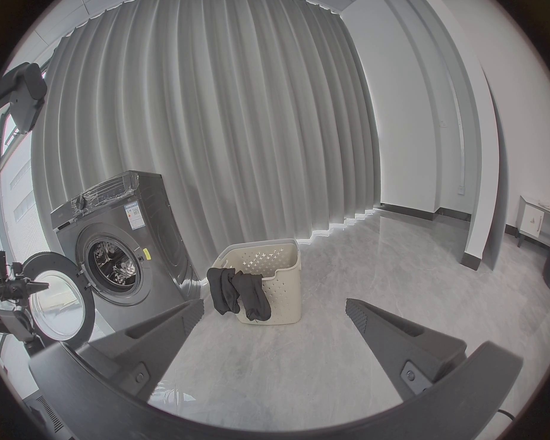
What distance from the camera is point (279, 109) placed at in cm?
105.7

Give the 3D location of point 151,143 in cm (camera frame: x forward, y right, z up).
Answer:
(76.2, -78.4, 49.2)

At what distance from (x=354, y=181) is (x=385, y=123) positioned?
89.0 centimetres

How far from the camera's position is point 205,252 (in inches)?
44.09

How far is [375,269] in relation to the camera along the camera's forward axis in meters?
0.872

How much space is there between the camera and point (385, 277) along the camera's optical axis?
788 mm

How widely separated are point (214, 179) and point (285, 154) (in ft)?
1.928

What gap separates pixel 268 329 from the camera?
2.119 feet

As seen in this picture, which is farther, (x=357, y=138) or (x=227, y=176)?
(x=357, y=138)

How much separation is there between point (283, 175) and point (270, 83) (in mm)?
758

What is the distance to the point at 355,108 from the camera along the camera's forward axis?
1.329 metres

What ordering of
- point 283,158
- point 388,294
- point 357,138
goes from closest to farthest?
point 388,294, point 283,158, point 357,138

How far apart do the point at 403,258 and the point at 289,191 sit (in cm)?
101.0

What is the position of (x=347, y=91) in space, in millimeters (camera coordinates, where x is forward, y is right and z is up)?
(1247, 768, 1370)

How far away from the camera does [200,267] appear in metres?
1.063

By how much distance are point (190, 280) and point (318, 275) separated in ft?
2.705

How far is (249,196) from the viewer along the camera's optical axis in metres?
1.139

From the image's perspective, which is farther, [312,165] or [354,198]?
[354,198]

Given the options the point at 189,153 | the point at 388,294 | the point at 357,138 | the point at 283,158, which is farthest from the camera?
the point at 357,138

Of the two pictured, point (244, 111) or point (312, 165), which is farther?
point (312, 165)

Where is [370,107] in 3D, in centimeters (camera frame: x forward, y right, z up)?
(142.8, 115.3, 136.0)

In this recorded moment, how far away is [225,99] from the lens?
88.8cm

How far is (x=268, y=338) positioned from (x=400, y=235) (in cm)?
136.4
